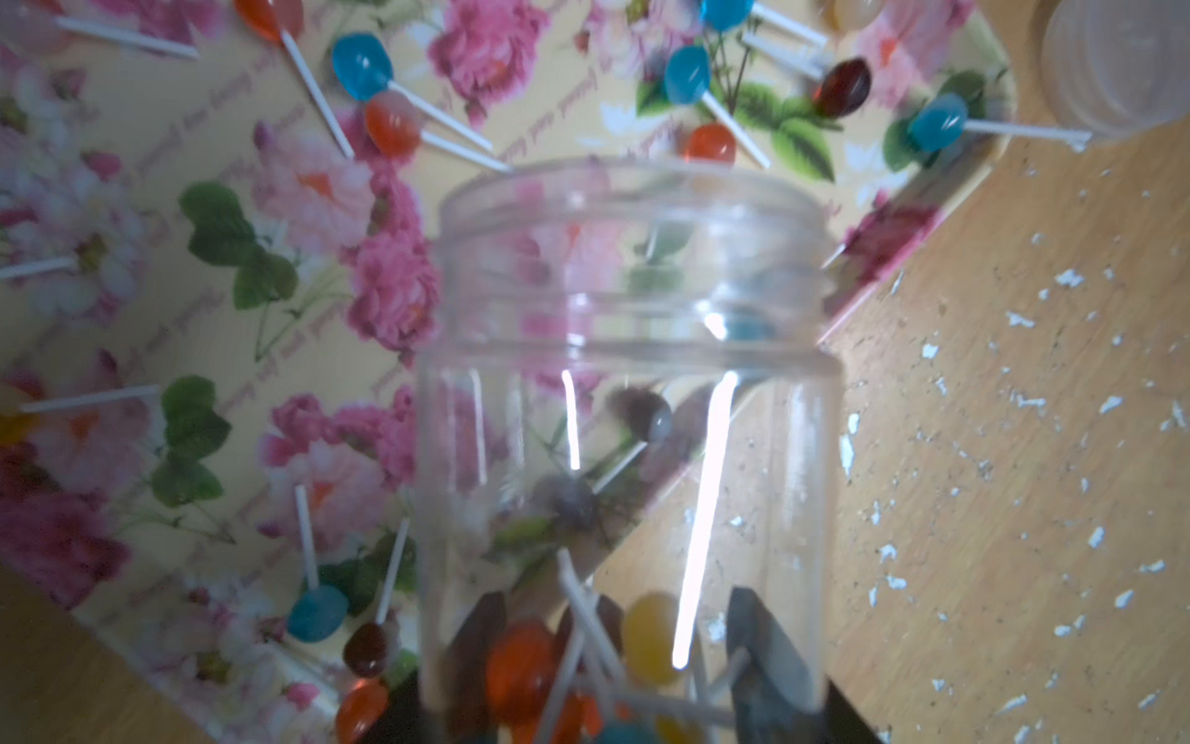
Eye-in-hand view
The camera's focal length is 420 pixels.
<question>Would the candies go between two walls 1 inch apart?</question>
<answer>Yes.</answer>
